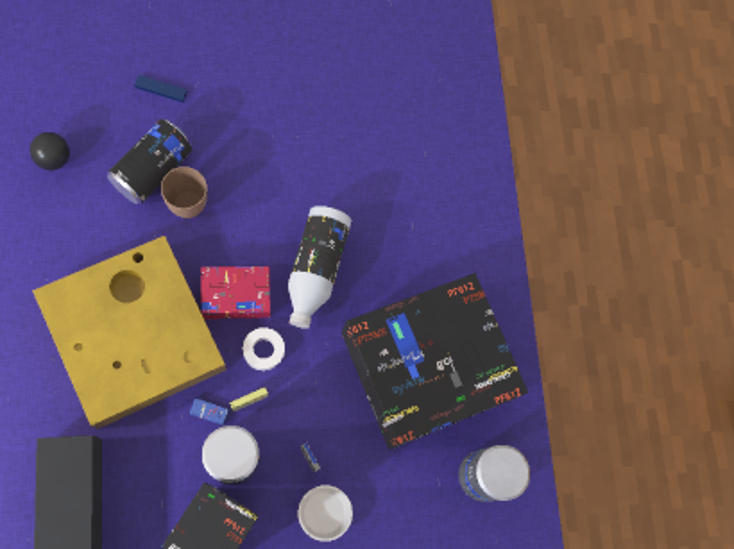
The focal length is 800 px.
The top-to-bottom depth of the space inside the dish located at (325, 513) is 0.9 inches.
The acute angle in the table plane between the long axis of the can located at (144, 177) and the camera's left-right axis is 52 degrees.
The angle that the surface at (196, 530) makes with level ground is 0 degrees.
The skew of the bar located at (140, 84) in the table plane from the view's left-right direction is 16 degrees.
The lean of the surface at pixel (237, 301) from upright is 90 degrees.
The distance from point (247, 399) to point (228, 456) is 4.4 inches.
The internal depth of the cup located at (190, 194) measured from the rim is 2.5 inches.
